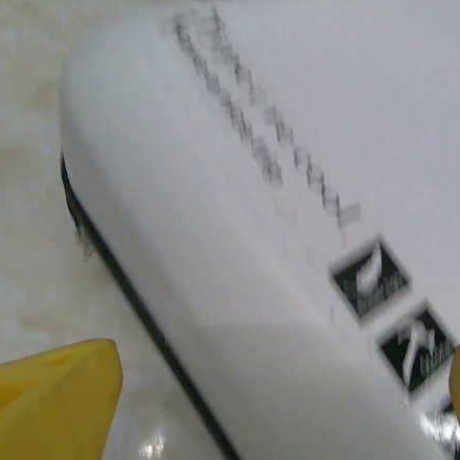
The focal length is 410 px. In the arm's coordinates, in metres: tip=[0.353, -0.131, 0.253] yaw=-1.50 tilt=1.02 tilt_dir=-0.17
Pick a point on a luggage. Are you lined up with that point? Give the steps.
Luggage: pixel (373, 115)
Going straight down, the gripper lands at: (164, 418)
Offset right in the image ≈ 0.049 m
Offset up in the image ≈ 0.110 m
Image right, in the arm's axes = (cos(yaw), sin(yaw)) = (cos(-1.50), sin(-1.50)) = (0.071, -0.997)
Image up, in the arm's axes = (-sin(yaw), cos(yaw)) = (0.997, 0.071)
Move = offset right × image right + offset up × image up = 0.049 × (0.071, -0.997) + 0.110 × (0.997, 0.071) = (0.113, -0.041) m
Target = tip + move = (0.353, -0.131) + (0.113, -0.041) = (0.466, -0.172) m
Length of the move = √(0.113² + (-0.041)²) = 0.120 m
Lined up (within 0.02 m)? 0.120 ≥ 0.02, so no
